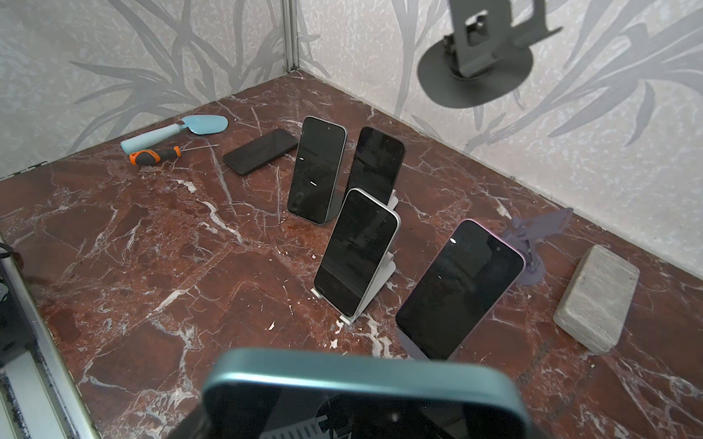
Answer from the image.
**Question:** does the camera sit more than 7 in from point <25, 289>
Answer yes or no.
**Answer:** Yes.

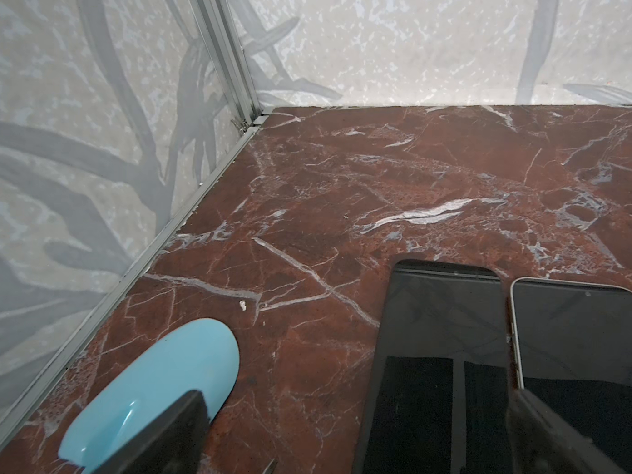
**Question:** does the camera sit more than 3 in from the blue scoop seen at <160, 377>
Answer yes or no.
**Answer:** Yes.

